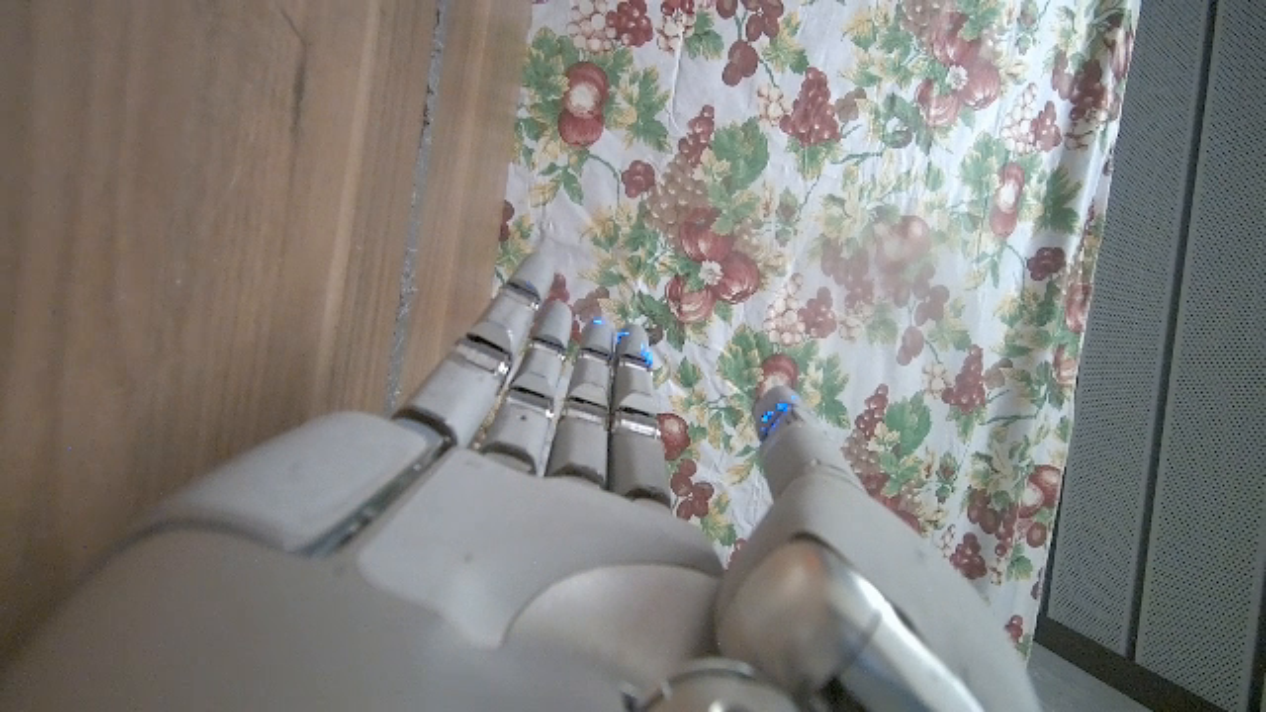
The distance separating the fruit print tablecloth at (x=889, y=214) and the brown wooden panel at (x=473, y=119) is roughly 536 millimetres.
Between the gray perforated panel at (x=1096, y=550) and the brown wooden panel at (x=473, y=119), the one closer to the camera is the brown wooden panel.
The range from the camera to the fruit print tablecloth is 608 millimetres.
